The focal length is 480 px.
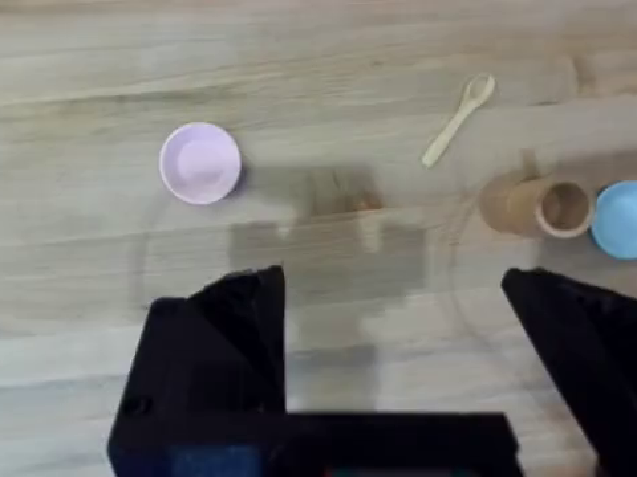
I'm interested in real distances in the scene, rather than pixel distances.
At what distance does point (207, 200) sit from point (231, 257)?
2.43 inches

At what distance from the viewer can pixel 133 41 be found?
46.3 cm

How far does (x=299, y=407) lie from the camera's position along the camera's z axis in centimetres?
49.4

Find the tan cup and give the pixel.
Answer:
[542,207]

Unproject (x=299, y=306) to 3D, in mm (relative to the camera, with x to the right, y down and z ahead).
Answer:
(-20, 69, 489)

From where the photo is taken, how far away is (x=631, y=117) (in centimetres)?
51.7

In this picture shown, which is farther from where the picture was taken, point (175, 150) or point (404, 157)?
point (404, 157)

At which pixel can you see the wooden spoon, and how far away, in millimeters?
[458,118], 499 millimeters

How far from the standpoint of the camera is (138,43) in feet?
1.519

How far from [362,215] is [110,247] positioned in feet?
0.833

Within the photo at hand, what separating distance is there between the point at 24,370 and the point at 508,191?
1.708ft

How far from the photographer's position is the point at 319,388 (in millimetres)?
494

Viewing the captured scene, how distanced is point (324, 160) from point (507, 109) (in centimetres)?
19.3

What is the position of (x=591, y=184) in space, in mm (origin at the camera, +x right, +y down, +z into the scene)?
(278, -55, 515)

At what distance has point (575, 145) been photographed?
512mm

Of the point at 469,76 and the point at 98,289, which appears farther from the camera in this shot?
the point at 469,76

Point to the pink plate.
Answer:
(198, 163)

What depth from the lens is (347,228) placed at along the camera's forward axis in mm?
491

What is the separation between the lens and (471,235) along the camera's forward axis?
0.504 metres
